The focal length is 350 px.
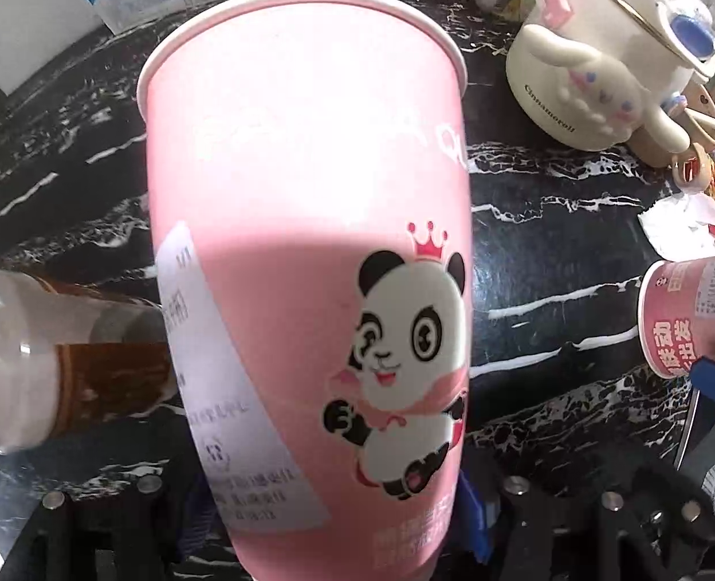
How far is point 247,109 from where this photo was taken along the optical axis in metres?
0.05

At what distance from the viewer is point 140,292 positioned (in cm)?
18.0

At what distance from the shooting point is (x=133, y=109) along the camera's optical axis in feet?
0.65

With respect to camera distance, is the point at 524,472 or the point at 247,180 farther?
the point at 524,472

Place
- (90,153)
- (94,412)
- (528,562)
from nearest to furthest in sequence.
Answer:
(528,562) < (94,412) < (90,153)

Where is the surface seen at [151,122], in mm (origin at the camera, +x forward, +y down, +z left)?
(60, -37, 43)

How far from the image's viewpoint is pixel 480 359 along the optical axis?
7.11 inches

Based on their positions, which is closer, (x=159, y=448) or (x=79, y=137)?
(x=159, y=448)

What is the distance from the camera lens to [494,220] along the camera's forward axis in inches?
7.51

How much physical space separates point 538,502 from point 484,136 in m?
0.20

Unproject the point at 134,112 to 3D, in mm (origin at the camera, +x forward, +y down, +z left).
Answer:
(196, -135, 160)

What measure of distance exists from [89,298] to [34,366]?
0.142 ft

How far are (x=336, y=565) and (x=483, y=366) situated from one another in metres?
0.14

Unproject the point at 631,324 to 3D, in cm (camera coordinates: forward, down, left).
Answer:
(18.6, 1.8, -18.8)

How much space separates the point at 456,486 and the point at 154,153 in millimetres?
104

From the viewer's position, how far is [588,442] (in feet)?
0.57

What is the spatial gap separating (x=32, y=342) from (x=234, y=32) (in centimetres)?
9.0

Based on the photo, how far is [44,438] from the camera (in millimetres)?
67

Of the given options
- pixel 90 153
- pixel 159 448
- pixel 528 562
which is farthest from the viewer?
pixel 90 153

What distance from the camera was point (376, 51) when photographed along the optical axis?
0.05 m

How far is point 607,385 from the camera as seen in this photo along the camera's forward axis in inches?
7.09

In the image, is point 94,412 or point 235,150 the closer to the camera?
point 235,150

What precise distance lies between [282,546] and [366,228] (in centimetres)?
6.7
